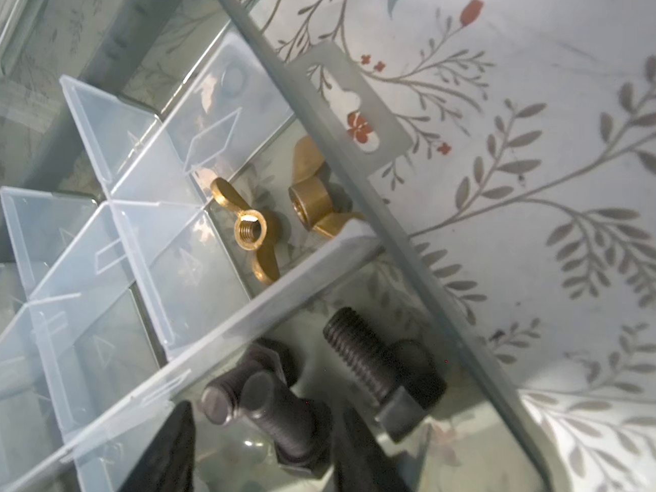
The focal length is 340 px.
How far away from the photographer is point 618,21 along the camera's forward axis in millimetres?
114

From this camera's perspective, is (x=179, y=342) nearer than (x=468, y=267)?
Yes

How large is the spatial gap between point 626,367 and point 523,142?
0.221ft

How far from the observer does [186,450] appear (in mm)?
84

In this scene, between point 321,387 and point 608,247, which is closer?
point 608,247

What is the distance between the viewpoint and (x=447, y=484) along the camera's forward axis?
13.3 centimetres

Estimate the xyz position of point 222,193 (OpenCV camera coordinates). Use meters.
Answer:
(-0.046, -0.021, 0.140)

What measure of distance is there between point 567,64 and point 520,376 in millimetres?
93

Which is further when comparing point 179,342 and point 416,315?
point 416,315

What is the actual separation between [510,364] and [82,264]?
0.557 feet

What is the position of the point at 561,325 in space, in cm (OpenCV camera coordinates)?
(6.9, 2.2, 12.1)

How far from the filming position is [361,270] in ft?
0.46

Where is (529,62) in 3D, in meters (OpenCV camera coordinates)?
(0.064, -0.056, 0.121)

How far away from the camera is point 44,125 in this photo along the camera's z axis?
0.23 meters

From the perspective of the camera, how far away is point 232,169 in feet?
0.50

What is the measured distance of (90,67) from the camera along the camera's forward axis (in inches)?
5.36

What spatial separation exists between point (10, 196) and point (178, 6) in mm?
128

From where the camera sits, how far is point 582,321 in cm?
11.9

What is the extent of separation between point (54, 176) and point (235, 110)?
0.428 ft

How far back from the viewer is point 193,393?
0.17 m

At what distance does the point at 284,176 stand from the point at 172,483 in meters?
0.11
